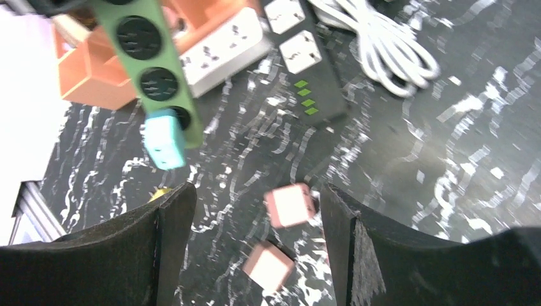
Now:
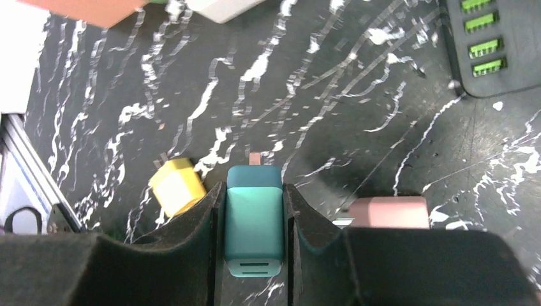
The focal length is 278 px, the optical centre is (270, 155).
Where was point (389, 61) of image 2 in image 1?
[281, 113]
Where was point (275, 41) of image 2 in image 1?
[222, 109]
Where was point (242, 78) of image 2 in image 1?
[204, 132]
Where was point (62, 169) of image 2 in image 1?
[73, 218]
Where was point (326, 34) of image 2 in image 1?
[248, 103]
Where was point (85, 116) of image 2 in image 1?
[96, 172]
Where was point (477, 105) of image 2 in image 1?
[321, 130]
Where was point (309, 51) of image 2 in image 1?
[239, 112]
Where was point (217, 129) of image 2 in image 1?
[191, 166]
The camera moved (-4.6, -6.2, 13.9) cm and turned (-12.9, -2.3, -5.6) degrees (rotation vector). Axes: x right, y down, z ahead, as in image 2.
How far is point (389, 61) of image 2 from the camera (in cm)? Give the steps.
Same point in image 1: (281, 113)
Lens distortion: small
With the camera's turn undone = (281, 113) rotated by (12.9, 2.3, 5.6) degrees = (301, 47)
Shift in x = 301 - 389 = -88 px
Pixels from centre = 301 - 270 = 31 px
Depth = (focal length · move right - pixels from centre · move ahead) / shift = (278 · (-4.6) - 31 · 13.9) / (-88) = (-1278.8 - 430.9) / (-88) = -1709.7 / (-88) = 19.4 cm
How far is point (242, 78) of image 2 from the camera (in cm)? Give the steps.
Same point in image 1: (204, 132)
Lens distortion: small
With the camera's turn undone = (204, 132) rotated by (12.9, 2.3, 5.6) degrees = (219, 61)
Shift in x = 219 - 242 = -23 px
Pixels from centre = 219 - 270 = -51 px
Depth = (focal length · move right - pixels from centre · move ahead) / shift = (278 · (-4.6) - (-51) · 13.9) / (-23) = (-1278.8 - (-708.9)) / (-23) = -569.9 / (-23) = 24.8 cm
